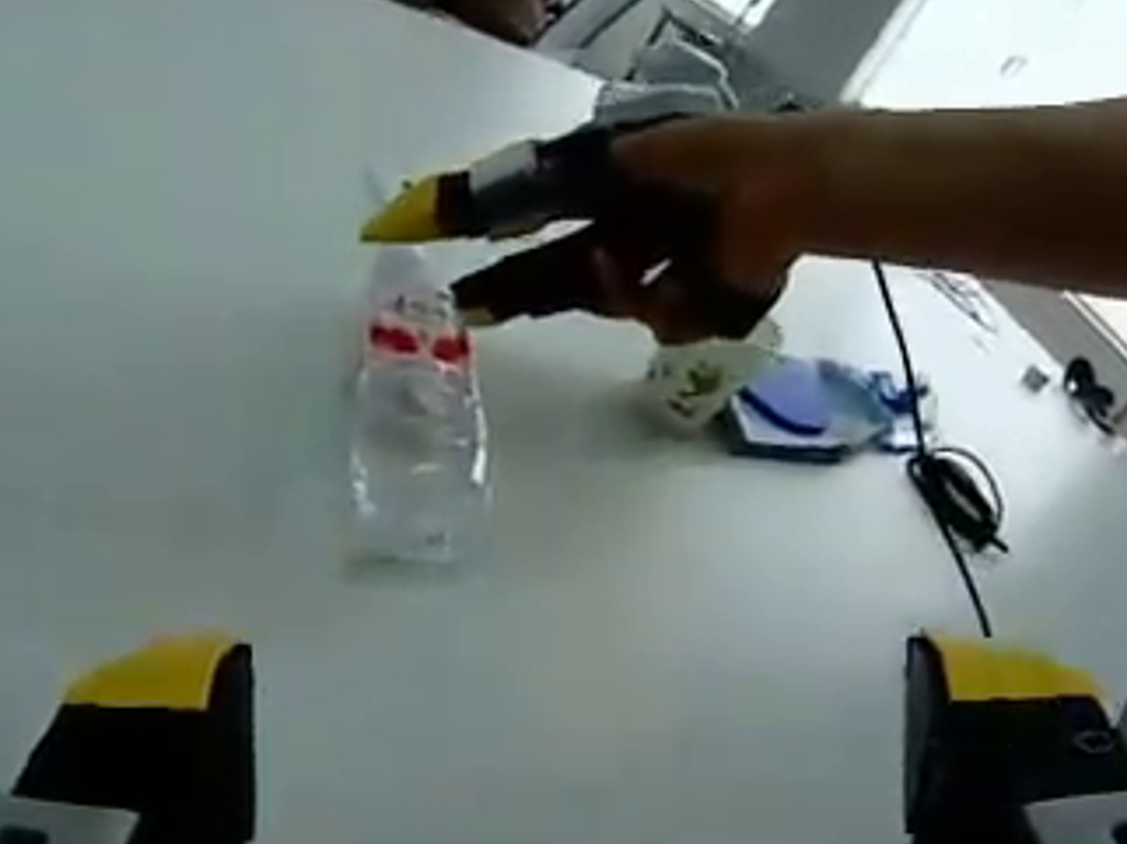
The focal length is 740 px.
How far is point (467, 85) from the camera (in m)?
0.835
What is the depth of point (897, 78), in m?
2.786
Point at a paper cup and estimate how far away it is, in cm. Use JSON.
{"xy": [694, 379], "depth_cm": 45.7}
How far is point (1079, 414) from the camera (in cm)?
141.5
